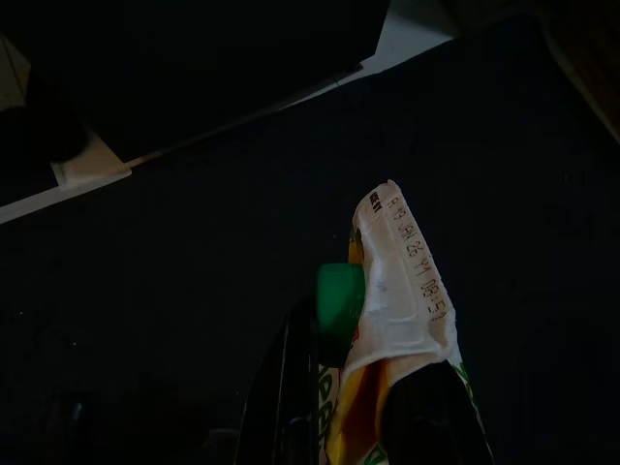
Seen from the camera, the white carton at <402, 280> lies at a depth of 9 cm.
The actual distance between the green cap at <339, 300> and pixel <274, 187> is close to 66 cm.
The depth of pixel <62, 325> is 66 cm.
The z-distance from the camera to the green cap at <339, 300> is 10 cm.
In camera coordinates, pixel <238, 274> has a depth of 70 cm.
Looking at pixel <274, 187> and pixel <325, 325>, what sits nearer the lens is pixel <325, 325>.
